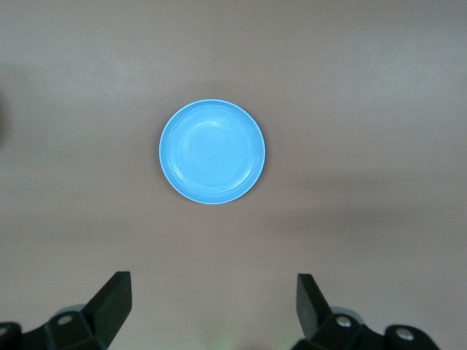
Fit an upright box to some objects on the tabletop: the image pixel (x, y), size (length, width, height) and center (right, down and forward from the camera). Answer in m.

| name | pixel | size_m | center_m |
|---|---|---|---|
| blue plate | [211, 151] | [0.194, 0.194, 0.016] | [-0.039, -0.042, 0.543] |

